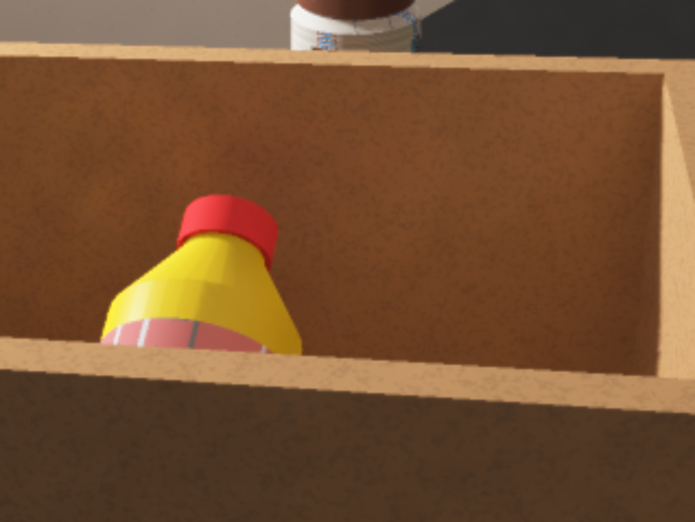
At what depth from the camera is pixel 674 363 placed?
15.56 inches

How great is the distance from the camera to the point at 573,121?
461 millimetres

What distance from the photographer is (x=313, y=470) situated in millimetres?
305

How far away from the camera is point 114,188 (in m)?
0.491

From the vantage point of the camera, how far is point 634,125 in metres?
0.460

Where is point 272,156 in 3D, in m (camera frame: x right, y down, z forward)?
(-0.025, -0.035, 0.479)

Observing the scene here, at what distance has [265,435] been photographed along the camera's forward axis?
0.302 m

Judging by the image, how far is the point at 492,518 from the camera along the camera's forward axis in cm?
30.6

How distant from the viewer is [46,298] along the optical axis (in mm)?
516

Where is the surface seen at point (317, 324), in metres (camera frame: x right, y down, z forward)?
(-0.011, 0.022, 0.508)

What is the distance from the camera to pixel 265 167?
48.1 centimetres
